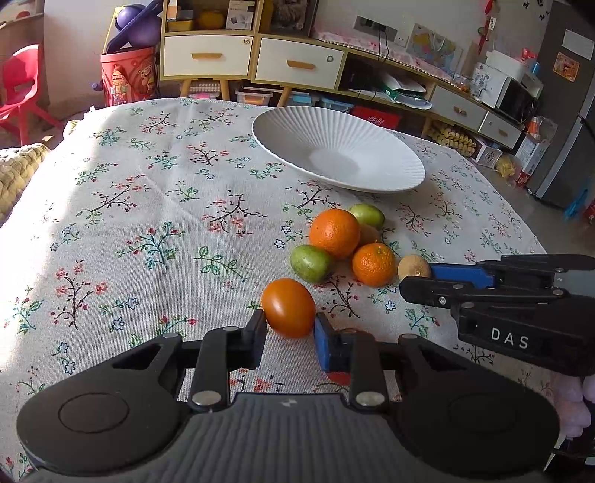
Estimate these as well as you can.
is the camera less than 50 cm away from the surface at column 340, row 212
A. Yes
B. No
A.
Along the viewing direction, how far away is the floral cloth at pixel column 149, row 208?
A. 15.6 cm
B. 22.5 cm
B.
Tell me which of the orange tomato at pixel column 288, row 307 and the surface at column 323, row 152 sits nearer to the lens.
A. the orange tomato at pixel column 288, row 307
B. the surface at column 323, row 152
A.
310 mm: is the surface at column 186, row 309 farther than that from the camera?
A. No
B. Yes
A.
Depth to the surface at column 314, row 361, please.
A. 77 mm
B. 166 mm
B.
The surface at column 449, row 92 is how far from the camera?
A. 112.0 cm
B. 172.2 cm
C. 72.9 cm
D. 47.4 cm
A.
